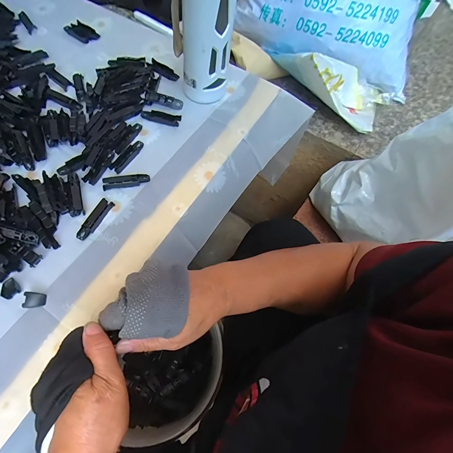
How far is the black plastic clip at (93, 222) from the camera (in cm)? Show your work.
Endpoints: (110, 201), (79, 240)
Physical size ≈ 6.6 cm
Size in pixels = √((110 − 79)² + (240 − 201)²) = 50 px
Focal length ≈ 280 px
Distance = focal length × physical size / size in pixels = 280 × 6.6 / 50 = 37.0 cm
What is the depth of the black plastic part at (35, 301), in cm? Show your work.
Endpoints: (22, 302), (46, 302)
Physical size ≈ 2.8 cm
Size in pixels = 46 − 22 = 24 px
Distance = focal length × physical size / size in pixels = 280 × 2.8 / 24 = 32.7 cm
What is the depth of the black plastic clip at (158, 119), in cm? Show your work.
Endpoints: (140, 113), (179, 121)
Physical size ≈ 6.4 cm
Size in pixels = √((179 − 140)² + (121 − 113)²) = 40 px
Distance = focal length × physical size / size in pixels = 280 × 6.4 / 40 = 44.8 cm
